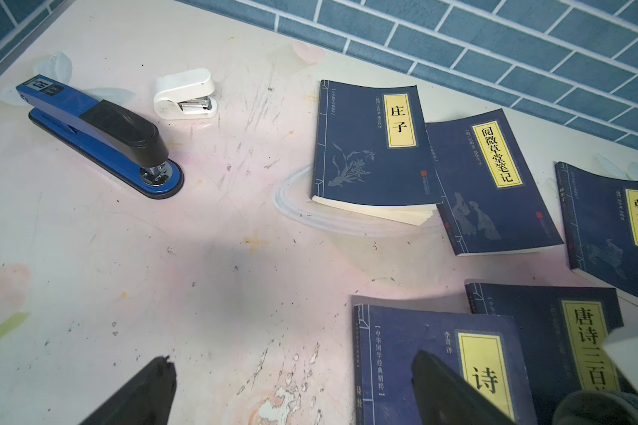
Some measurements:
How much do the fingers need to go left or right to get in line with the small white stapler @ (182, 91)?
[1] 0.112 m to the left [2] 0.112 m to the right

[1] 0.112 m to the left

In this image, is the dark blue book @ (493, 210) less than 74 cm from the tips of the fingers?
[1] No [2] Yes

[2] Yes

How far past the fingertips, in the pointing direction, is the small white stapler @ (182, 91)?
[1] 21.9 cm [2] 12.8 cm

[1] 21.9 cm

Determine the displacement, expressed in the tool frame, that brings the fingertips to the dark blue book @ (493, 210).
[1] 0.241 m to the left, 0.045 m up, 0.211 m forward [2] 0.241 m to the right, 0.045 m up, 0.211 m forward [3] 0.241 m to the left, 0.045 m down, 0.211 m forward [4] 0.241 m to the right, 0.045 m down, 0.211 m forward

[4] 0.241 m to the right, 0.045 m down, 0.211 m forward

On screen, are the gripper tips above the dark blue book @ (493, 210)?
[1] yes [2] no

[2] no

